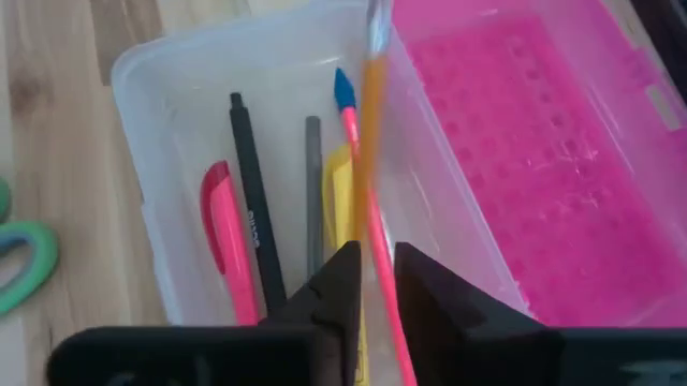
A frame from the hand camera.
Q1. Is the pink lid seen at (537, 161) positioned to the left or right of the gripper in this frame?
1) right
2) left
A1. 1

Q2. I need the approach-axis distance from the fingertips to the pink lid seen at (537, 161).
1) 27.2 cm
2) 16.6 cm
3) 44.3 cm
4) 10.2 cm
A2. 4

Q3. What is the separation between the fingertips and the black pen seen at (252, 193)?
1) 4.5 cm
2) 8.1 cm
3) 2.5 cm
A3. 2

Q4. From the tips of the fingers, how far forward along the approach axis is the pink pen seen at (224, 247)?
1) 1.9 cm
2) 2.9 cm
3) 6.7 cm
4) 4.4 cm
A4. 4

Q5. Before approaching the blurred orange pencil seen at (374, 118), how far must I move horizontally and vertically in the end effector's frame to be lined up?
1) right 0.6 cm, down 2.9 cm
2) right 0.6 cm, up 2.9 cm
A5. 2

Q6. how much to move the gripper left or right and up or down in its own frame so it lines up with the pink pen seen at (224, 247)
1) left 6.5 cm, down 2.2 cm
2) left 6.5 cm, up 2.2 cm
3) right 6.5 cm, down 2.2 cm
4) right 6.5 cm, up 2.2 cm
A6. 1

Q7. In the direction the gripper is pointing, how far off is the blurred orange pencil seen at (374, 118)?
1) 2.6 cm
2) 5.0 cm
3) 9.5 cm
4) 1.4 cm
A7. 3

